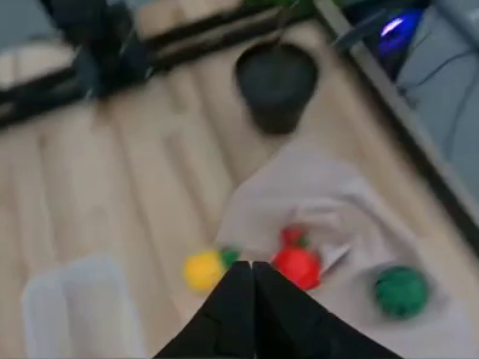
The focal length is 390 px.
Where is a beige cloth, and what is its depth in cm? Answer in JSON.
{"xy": [307, 189], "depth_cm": 54.9}
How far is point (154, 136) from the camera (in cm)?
63.6
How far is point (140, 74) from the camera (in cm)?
67.0
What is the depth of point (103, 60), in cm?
64.7
